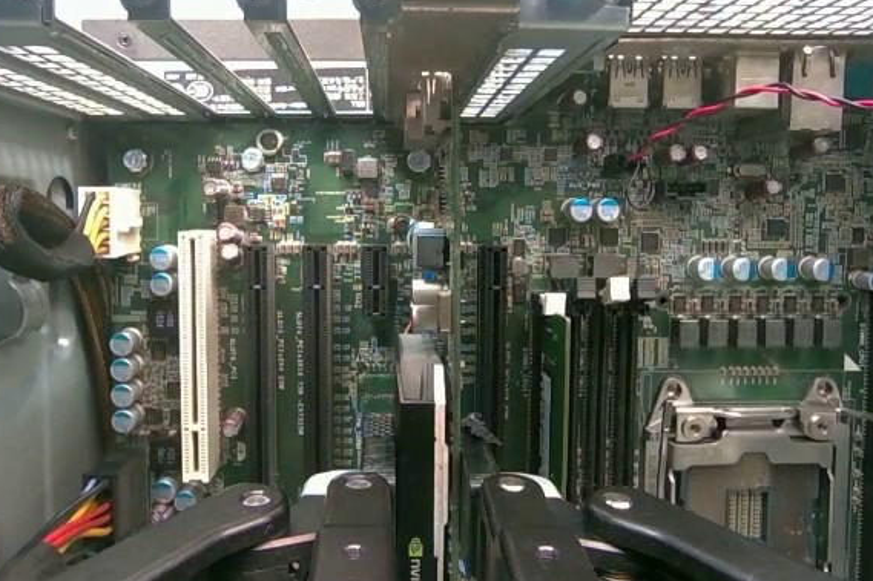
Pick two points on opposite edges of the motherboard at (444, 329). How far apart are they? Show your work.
Actual size ~ 27.2 cm
Endpoints: (116, 333), (871, 324)
Apparent size = sqrt((871 - 116)**2 + (333 - 324)**2) = 755 px
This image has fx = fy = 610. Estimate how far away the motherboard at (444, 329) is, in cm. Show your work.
Depth = focal length * actual size / apparent size = 610 * 27.2 / 755 = 22.0 cm
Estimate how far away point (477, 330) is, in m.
0.216
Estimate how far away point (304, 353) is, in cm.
21.6
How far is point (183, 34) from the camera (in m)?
0.116
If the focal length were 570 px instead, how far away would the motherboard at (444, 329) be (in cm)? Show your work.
Depth = focal length * actual size / apparent size = 570 * 27.2 / 755 = 20.5 cm
